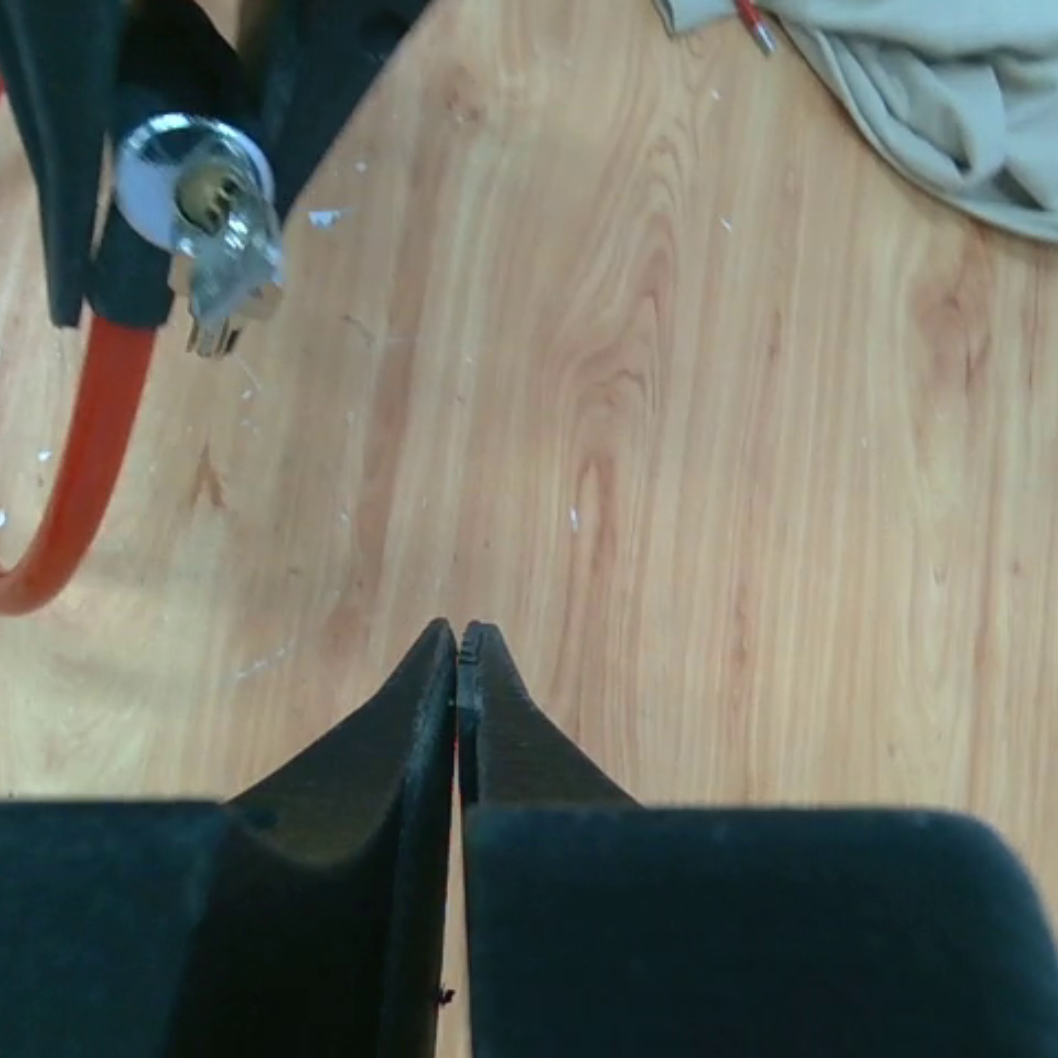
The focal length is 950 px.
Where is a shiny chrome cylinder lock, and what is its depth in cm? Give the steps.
Pixel: (197, 188)
Edge pixels: (157, 115), (262, 319)
Size in the image = √((262 - 157)² + (319 - 115)²) = 229 px
Real size ≈ 3.4 cm
Distance from the camera = focal length · real size / size in the image = 950 · 3.4 / 229 = 14.1 cm
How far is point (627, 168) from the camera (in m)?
0.43
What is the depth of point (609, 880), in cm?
3.3
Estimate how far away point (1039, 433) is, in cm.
50.9
